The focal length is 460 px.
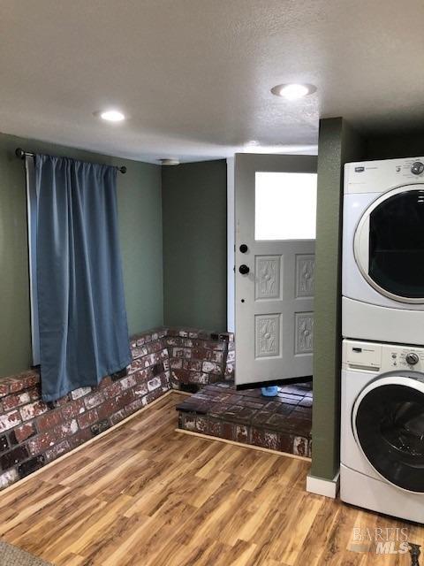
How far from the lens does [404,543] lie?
2.22 metres

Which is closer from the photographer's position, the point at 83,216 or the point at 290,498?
the point at 290,498

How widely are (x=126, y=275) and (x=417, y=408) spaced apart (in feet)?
8.56

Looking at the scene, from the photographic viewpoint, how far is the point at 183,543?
2.23 meters

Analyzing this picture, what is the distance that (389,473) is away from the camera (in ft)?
7.59

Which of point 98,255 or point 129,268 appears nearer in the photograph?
point 98,255

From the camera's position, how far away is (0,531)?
7.66ft

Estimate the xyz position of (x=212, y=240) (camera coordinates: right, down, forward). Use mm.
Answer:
(4, -389, 4230)

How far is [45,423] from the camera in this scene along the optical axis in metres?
3.03

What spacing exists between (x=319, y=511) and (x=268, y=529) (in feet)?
1.08

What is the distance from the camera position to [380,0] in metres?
1.19

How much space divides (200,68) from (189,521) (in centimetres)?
217

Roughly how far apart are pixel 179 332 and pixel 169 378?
0.44m

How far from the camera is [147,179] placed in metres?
4.20

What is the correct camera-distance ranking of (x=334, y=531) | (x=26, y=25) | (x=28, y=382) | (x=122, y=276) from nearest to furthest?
1. (x=26, y=25)
2. (x=334, y=531)
3. (x=28, y=382)
4. (x=122, y=276)

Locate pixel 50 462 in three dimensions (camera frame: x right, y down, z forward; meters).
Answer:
(-1.07, 1.19, 3.03)

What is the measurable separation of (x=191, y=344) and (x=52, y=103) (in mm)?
2602

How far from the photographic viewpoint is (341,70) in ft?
5.56

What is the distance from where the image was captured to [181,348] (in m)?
4.30

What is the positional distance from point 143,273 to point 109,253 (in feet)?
2.28

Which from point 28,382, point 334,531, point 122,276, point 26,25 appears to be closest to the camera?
point 26,25

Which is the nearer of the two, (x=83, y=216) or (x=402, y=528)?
(x=402, y=528)

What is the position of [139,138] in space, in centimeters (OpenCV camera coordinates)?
(-48, -95, 299)
